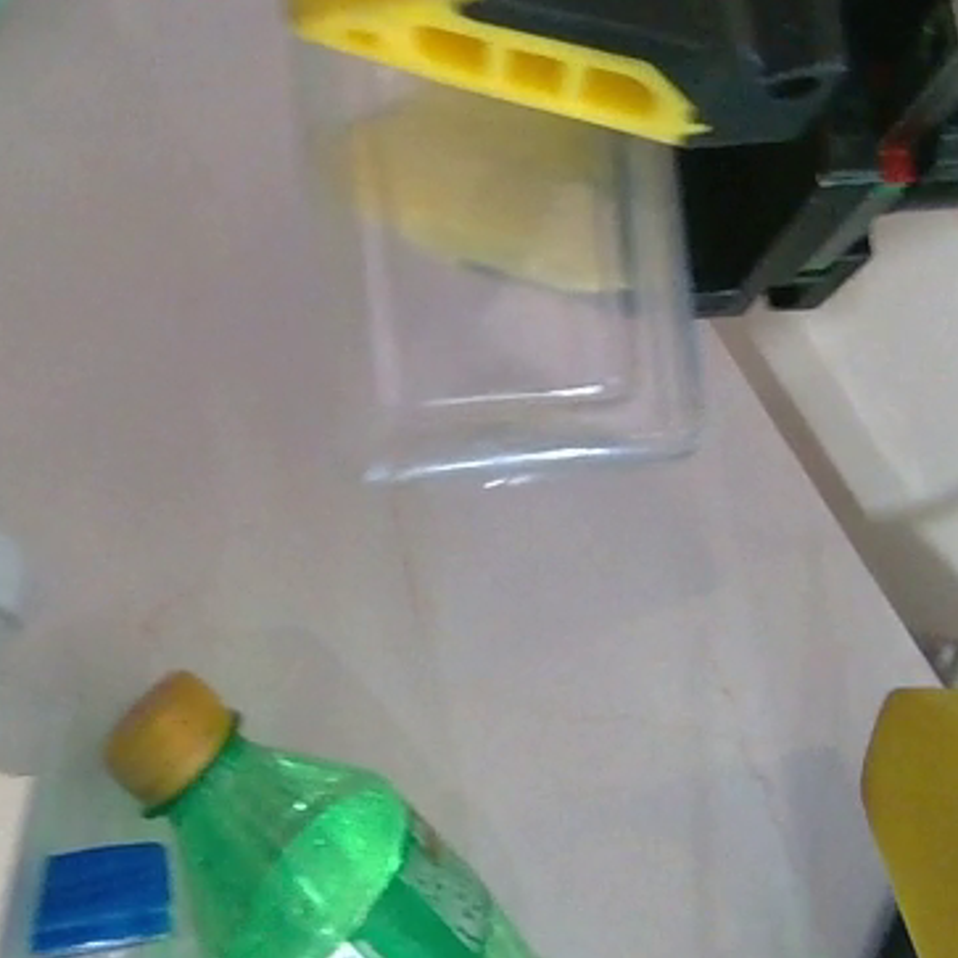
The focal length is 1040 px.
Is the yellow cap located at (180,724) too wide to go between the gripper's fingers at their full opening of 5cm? no
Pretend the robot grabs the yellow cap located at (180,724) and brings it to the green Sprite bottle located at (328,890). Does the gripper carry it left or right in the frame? right
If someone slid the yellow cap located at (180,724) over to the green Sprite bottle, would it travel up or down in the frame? down
